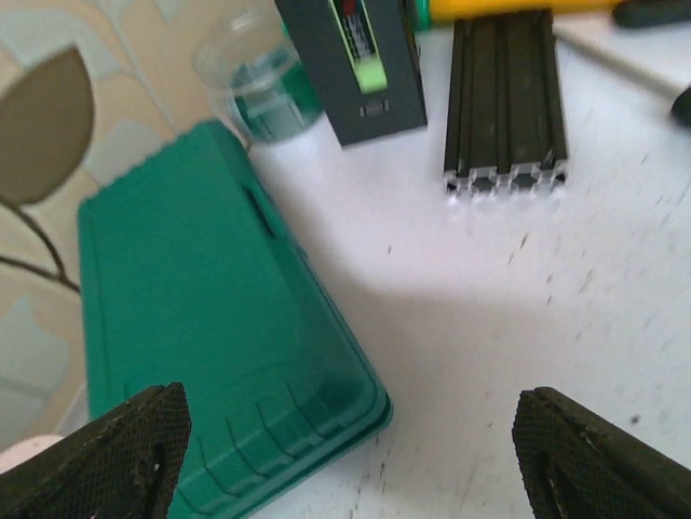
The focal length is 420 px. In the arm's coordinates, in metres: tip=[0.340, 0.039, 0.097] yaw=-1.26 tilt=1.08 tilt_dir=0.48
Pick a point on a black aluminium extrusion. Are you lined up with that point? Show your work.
Black aluminium extrusion: pixel (504, 123)
Spot straight below the gripper: (429, 473)
Error right in the image ≈ 0.063 m
Error up in the image ≈ 0.163 m
Image right, in the arm's axes = (cos(yaw), sin(yaw)) = (cos(-1.26), sin(-1.26)) = (0.306, -0.952)
Image up, in the arm's axes = (-sin(yaw), cos(yaw)) = (0.952, 0.306)
Move = error right · image right + error up · image up = 0.063 · (0.306, -0.952) + 0.163 · (0.952, 0.306) = (0.174, -0.010) m
Goal = tip + move = (0.340, 0.039) + (0.174, -0.010) = (0.514, 0.029) m
Distance to move = √(0.174² + (-0.010)²) = 0.174 m
Lined up (within 0.02 m)? 0.174 ≥ 0.02, so no
